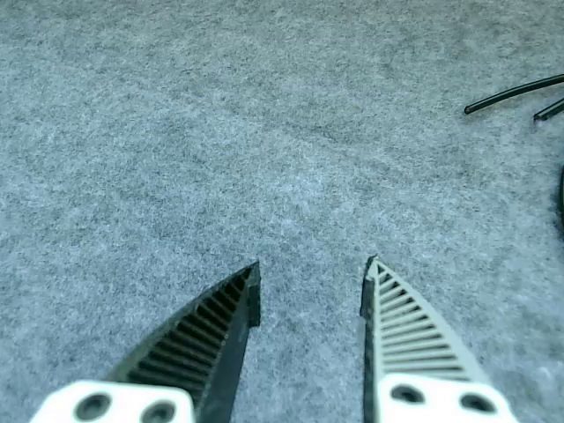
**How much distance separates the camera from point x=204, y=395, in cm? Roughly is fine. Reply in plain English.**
I'd estimate 8 cm.

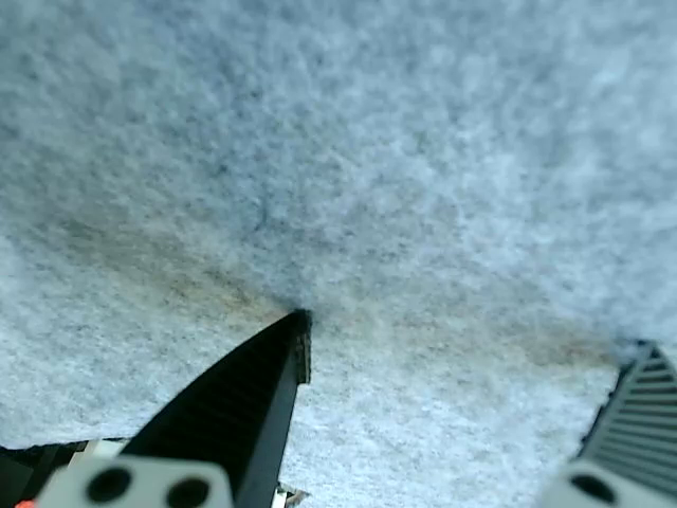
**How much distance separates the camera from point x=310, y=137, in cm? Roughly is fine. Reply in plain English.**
I'd estimate 8 cm.

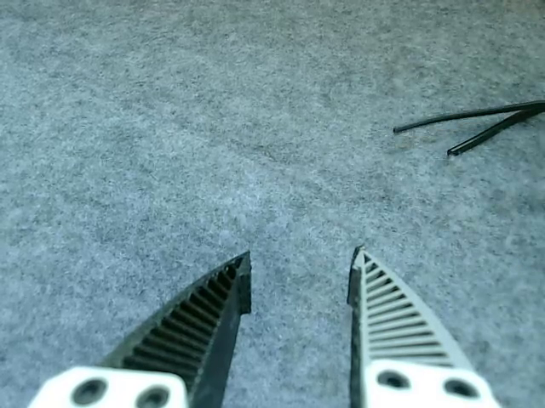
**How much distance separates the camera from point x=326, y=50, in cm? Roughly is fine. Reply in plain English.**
I'd estimate 26 cm.

